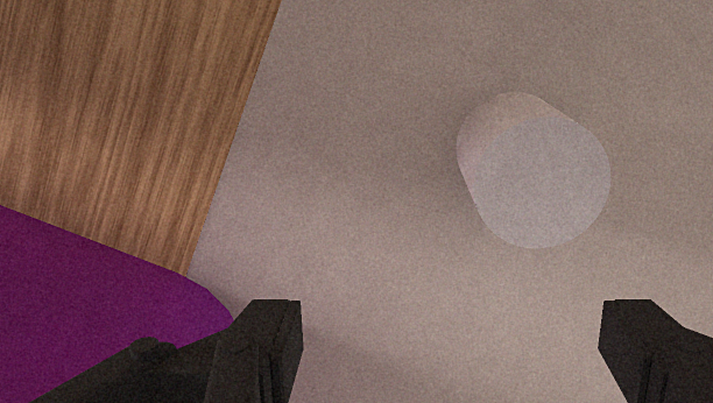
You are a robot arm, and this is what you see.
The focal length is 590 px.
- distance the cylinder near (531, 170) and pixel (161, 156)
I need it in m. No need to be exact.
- 0.11 meters
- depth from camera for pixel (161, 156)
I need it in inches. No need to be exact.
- It's roughly 7 inches from the lens.
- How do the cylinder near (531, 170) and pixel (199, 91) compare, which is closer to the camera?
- It's the cylinder near (531, 170).
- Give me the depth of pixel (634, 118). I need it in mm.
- Its depth is about 178 millimeters.
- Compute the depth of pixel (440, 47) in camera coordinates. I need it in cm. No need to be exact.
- About 17 centimeters.
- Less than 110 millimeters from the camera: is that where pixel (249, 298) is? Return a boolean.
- false
